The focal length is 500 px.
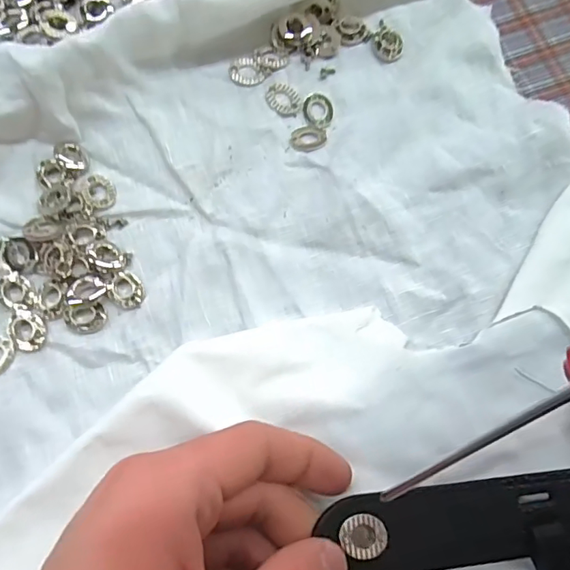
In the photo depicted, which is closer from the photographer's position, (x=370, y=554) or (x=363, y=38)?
(x=370, y=554)

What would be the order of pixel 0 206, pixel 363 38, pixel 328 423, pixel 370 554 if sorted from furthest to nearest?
pixel 363 38 → pixel 0 206 → pixel 328 423 → pixel 370 554

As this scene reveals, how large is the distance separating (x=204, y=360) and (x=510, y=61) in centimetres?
20.3

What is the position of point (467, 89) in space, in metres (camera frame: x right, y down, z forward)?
(0.086, -0.092, 0.234)

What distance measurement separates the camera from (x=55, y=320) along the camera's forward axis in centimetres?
20.6

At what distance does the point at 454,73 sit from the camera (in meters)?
0.23

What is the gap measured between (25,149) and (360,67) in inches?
6.31

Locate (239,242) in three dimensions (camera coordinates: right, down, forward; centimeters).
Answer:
(-1.9, -1.8, 21.1)

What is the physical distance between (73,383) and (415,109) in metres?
0.19

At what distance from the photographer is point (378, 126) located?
0.740 feet

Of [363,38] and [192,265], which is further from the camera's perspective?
[363,38]

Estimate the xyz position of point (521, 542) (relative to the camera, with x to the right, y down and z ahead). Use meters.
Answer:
(0.085, 0.092, 0.181)

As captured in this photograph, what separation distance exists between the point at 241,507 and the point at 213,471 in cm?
3.1

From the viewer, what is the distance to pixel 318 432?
196 millimetres

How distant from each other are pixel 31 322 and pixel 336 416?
0.13 m

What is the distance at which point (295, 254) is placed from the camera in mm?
216

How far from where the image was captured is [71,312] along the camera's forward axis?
0.21m

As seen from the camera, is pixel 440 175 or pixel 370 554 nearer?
pixel 370 554

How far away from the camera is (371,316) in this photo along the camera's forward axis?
206 millimetres

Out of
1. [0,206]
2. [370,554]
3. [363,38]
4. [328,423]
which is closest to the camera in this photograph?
[370,554]

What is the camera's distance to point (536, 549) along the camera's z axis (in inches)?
7.10

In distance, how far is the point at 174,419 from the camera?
0.608 feet

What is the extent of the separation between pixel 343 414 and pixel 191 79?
16.7 centimetres
